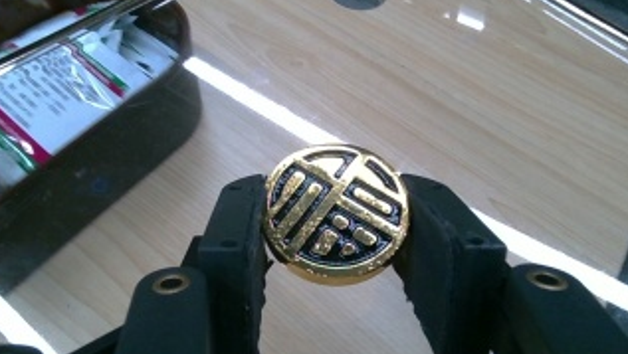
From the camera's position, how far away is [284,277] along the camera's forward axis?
9.07 inches

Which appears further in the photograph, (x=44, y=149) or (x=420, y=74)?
(x=420, y=74)

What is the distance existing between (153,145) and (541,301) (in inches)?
8.48

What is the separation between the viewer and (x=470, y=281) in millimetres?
74

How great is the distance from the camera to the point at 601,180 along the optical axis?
0.933ft

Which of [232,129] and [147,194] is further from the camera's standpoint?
[232,129]

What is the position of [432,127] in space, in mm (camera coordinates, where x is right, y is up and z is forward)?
(79, 33, 291)

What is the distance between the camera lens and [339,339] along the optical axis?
0.218 m

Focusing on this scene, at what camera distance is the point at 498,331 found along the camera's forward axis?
0.244 ft

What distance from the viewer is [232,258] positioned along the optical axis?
72 mm

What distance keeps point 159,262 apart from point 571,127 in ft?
0.929

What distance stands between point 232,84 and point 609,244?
254mm

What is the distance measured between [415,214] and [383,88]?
224 millimetres

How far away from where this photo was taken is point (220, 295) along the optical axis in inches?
2.85

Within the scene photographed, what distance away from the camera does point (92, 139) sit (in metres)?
0.193

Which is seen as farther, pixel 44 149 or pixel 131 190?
pixel 131 190

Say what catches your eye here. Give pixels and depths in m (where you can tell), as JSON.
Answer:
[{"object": "clear lid", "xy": [490, 70]}, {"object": "bench", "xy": [430, 70], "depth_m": 0.317}, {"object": "box", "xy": [74, 169], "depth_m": 0.196}]

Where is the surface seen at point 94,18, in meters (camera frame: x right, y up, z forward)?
(-0.124, 0.089, 0.236)
